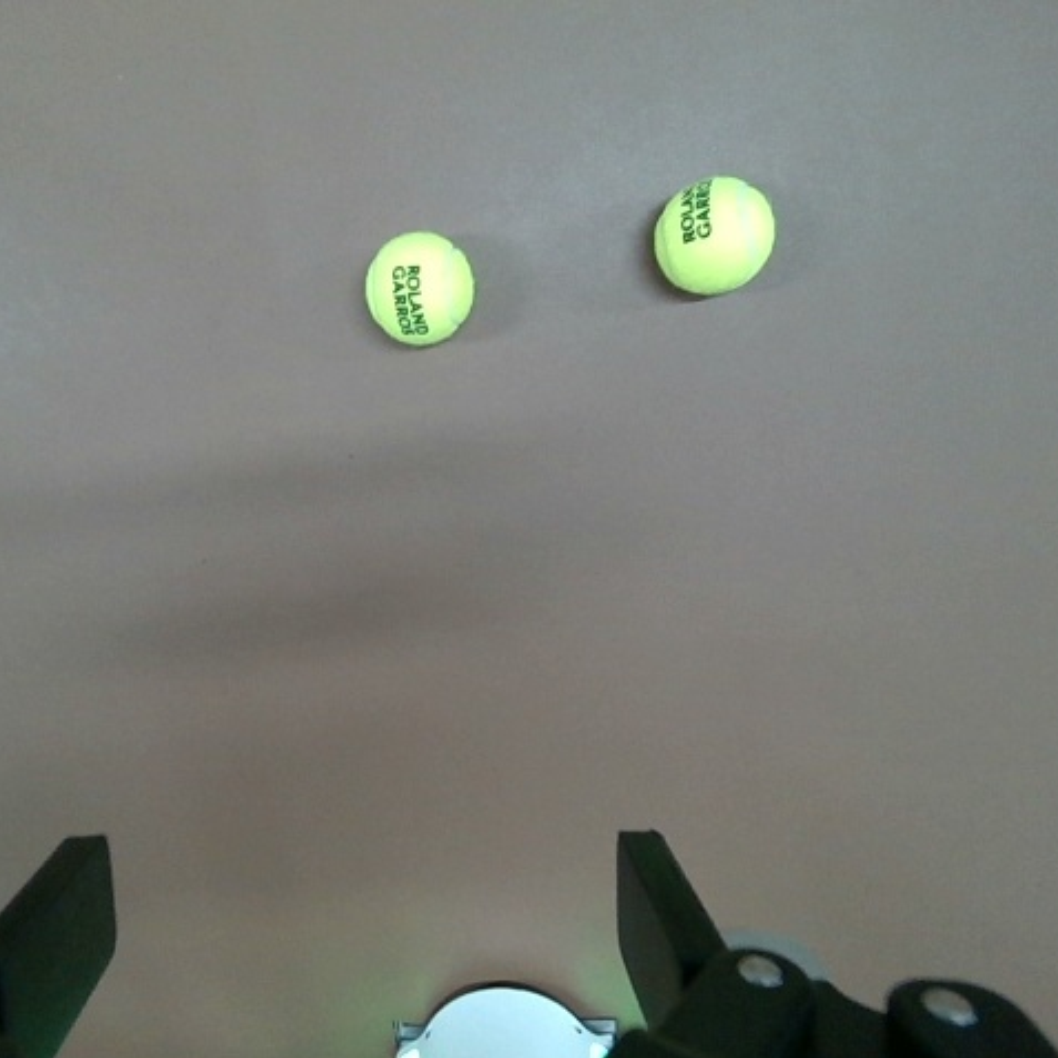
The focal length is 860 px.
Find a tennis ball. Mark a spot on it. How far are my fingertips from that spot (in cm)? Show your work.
Where the fingertips would meet: at (365, 848), depth ≈ 16.4 cm
Tennis ball: at (715, 231), depth ≈ 49.0 cm
Ahead = object depth - fingertip depth = 49.0 - 16.4 = 32.6 cm
Right of the fingertips ≈ 17.9 cm
Down from the fingertips ≈ -23.4 cm
Total distance = √(ahead² + right² + down²) = √(32.6² + 17.9² + (-23.4)²) = 43.9 cm
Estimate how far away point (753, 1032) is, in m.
0.09
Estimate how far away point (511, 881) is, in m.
0.68
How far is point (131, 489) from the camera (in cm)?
62.4
